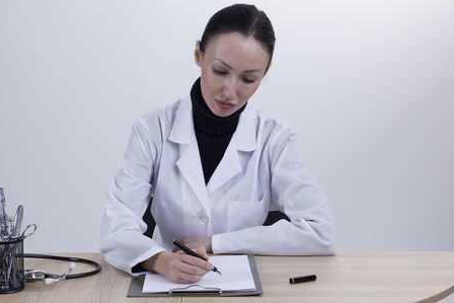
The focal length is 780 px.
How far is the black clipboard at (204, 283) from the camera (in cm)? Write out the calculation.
Edges: (131, 277), (259, 276)
Real span ≈ 27.4 cm
Span in pixels = sqrt((259 - 131)^2 + (277 - 276)^2) = 128 px
Distance from the camera = focal length * real span / span in pixels = 780 * 27.4 / 128 = 167.0 cm
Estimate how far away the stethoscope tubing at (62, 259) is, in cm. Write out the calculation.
Edges: (23, 257), (100, 264)
Real span ≈ 19.5 cm
Span in pixels = sqrt((100 - 23)^2 + (264 - 257)^2) = 77 px
Distance from the camera = focal length * real span / span in pixels = 780 * 19.5 / 77 = 197.5 cm
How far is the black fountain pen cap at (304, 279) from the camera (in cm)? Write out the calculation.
Edges: (288, 281), (316, 277)
Real span ≈ 6.4 cm
Span in pixels = sqrt((316 - 288)^2 + (281 - 277)^2) = 28 px
Distance from the camera = focal length * real span / span in pixels = 780 * 6.4 / 28 = 178.3 cm
